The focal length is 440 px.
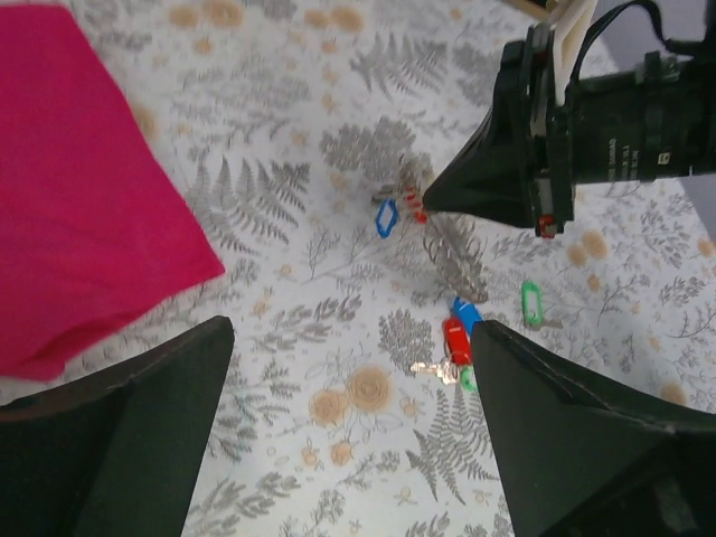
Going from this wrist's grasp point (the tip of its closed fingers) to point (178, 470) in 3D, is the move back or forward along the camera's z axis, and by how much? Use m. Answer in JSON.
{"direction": "back", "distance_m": 0.044}

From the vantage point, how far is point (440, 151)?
1.639ft

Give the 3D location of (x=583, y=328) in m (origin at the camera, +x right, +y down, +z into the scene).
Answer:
(0.254, 0.062, 0.493)

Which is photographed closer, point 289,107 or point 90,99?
point 90,99

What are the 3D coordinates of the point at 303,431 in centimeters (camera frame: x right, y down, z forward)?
(-4.6, 12.7, 35.0)

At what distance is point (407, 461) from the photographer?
373 millimetres

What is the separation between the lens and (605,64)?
69.3 cm

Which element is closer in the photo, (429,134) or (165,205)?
(165,205)

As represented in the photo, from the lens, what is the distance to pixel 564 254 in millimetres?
520

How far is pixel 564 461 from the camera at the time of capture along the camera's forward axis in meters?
0.084

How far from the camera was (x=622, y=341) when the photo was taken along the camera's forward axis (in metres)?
0.509

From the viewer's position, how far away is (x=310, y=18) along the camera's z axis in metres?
0.496

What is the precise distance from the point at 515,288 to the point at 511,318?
3.6cm

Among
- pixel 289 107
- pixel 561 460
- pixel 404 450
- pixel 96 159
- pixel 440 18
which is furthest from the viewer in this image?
pixel 440 18

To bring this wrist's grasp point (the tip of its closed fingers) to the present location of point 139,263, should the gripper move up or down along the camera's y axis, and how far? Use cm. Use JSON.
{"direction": "up", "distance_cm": 2.7}

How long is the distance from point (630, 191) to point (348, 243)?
44.3 centimetres

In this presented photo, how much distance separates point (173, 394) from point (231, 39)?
0.448 meters

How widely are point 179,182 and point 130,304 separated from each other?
0.123 metres

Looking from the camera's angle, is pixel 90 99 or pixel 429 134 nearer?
pixel 90 99

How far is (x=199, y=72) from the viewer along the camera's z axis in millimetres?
421

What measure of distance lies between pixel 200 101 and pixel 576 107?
0.336m

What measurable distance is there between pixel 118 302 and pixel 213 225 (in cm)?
10.4

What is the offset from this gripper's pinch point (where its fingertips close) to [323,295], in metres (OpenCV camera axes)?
(-0.029, 0.001, 0.244)

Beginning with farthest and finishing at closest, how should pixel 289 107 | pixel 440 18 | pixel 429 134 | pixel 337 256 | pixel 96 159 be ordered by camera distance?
pixel 440 18 > pixel 429 134 > pixel 289 107 > pixel 337 256 > pixel 96 159

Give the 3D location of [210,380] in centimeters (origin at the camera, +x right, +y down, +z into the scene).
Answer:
(-4.4, 3.1, 12.7)

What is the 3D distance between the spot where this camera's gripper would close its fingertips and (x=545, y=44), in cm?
18.0

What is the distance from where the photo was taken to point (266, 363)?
35.7 centimetres
